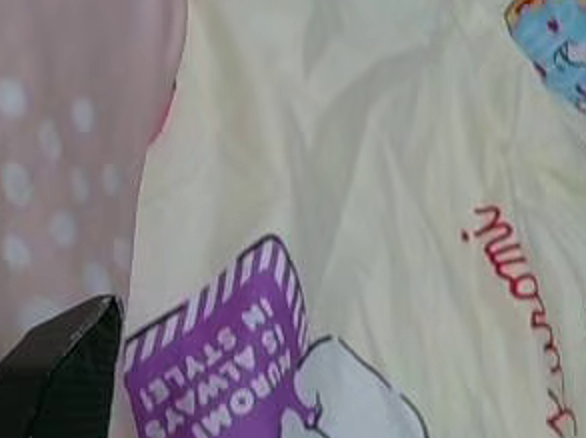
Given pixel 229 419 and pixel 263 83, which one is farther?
pixel 263 83

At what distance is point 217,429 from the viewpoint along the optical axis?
1.051ft

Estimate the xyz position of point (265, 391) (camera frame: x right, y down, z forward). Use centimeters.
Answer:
(-1.1, 7.1, 33.6)

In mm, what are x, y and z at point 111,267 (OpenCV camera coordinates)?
(-63, 16, 279)

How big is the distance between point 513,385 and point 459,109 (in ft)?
0.572

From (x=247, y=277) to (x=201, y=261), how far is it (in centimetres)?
2.2

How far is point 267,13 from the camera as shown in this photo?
1.408 feet

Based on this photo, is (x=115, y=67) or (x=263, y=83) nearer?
(x=115, y=67)

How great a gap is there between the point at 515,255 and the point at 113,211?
285mm

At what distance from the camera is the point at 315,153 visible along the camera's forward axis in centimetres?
41.7

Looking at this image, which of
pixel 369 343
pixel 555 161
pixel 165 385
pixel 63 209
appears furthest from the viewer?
pixel 555 161

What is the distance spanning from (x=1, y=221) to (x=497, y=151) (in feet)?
1.198

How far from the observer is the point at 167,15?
0.315 metres

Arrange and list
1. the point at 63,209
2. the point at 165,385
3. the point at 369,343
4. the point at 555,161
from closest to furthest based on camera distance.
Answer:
the point at 63,209 → the point at 165,385 → the point at 369,343 → the point at 555,161

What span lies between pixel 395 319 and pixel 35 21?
239 millimetres

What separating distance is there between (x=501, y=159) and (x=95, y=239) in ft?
1.057

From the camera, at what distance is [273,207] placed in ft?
1.249

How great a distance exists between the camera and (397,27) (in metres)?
0.504

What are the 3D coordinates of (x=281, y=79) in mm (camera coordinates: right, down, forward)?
(-6, -73, 418)

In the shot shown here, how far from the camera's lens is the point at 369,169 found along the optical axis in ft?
1.447

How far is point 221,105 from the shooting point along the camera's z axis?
38.4cm

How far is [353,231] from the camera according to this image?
16.39 inches

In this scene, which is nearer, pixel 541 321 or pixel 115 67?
pixel 115 67
